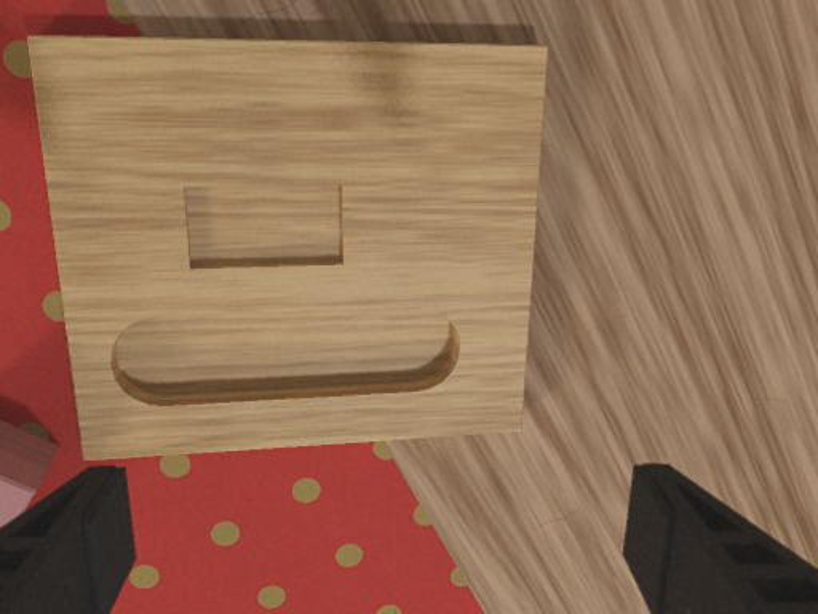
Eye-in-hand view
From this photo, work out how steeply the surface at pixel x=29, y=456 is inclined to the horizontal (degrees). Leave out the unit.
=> 90
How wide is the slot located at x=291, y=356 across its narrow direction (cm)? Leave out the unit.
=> 2.8
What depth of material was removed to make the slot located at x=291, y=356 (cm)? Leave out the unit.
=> 0.8
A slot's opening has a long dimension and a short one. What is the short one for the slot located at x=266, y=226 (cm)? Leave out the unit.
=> 2.3
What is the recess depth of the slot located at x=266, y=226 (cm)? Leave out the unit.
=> 0.4
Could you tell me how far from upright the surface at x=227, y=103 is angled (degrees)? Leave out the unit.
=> 90
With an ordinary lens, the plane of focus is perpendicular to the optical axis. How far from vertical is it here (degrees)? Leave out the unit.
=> 69
